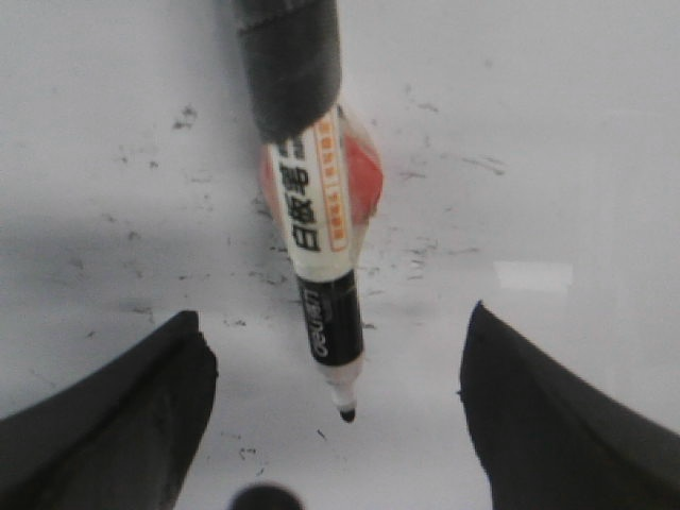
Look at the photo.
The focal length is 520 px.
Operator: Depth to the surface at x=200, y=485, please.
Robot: 21.4cm
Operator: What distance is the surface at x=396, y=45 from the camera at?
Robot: 11.7cm
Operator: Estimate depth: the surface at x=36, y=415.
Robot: 7.2cm
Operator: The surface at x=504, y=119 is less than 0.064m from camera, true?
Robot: no
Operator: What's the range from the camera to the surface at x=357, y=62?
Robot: 11.9cm
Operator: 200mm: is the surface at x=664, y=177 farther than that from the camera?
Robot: no
